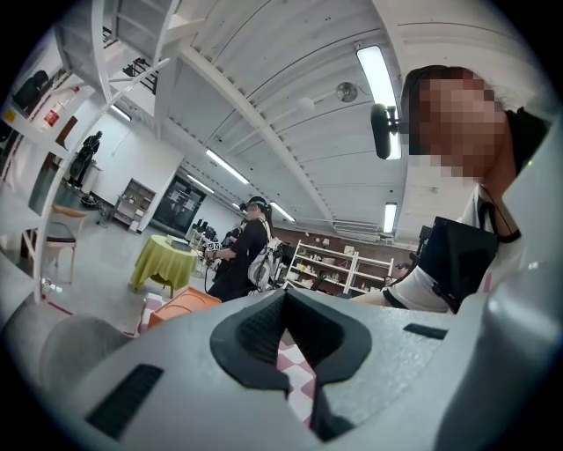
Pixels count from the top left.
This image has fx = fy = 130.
Prompt: Which has the larger depth value, the point at (201, 302) or the point at (387, 259)?
Response: The point at (387, 259).

Prompt: Determine whether the point at (348, 270) or the point at (181, 308) is closer to the camera.
Response: The point at (181, 308).

Prompt: Taking depth into account, what's the distance between the point at (392, 248) and the point at (201, 302), in m? No need to be exact.
Response: 4.8 m.

Prompt: Range to the point at (328, 198), in m? No need to be exact.
Response: 3.4 m.

Prompt: The point at (332, 204) is how far from the camera, in m? No need to be exact.
Response: 3.6 m.

Prompt: is the point at (392, 248) closer than 5.8 m to the camera
Response: Yes.

